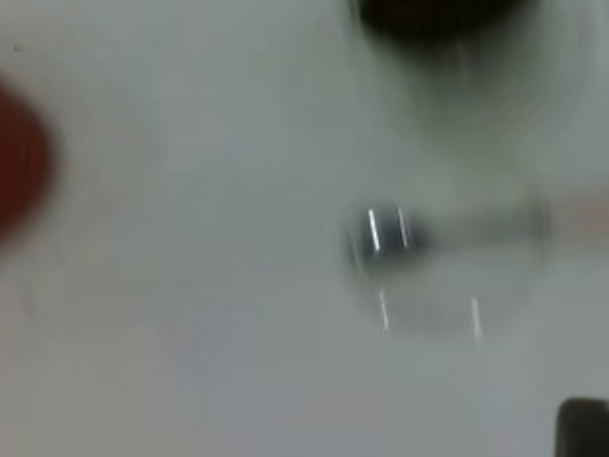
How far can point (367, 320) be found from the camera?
489mm

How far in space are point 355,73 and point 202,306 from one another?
0.408ft

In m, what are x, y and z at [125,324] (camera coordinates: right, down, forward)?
(-0.076, 0.040, 0.521)

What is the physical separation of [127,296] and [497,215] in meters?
0.163

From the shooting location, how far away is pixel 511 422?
0.456 m

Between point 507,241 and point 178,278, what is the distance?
0.143 metres

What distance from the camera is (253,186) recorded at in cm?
53.0

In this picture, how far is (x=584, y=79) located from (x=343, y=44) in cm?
11.2

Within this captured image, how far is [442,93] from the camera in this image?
51.8 centimetres

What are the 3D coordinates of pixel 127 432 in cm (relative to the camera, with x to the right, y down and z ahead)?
(-7.2, 8.3, 50.1)

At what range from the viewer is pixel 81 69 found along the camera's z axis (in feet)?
1.915

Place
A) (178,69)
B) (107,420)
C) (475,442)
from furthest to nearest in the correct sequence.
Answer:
(178,69) > (107,420) > (475,442)

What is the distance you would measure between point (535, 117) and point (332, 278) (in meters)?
0.110

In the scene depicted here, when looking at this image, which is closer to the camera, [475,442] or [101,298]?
[475,442]

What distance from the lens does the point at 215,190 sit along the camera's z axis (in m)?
0.534

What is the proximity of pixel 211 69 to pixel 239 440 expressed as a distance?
0.177 metres

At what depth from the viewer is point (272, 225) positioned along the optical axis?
519 millimetres

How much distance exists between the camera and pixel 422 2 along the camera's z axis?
1.545 ft

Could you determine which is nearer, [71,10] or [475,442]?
[475,442]

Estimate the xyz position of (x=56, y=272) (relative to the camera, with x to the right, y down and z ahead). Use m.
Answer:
(-0.109, 0.019, 0.541)

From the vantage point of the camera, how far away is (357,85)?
0.535 meters

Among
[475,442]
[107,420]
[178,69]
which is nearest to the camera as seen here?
[475,442]

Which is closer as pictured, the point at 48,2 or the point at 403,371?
the point at 403,371
